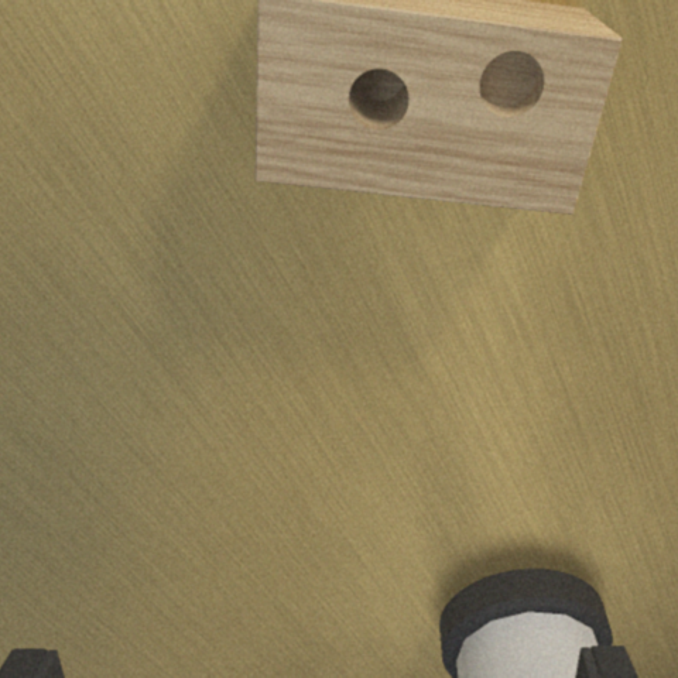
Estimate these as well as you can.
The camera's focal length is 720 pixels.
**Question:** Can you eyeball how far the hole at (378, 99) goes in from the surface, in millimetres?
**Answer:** 27

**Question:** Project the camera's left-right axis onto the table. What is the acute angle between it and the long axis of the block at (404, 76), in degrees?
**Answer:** 4

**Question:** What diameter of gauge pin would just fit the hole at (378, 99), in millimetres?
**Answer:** 16

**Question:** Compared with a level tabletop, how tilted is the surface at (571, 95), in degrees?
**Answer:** 0

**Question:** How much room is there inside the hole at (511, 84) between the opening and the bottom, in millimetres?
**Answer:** 10

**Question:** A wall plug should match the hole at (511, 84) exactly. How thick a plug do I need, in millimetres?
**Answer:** 17

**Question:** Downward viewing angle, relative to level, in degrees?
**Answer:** 55

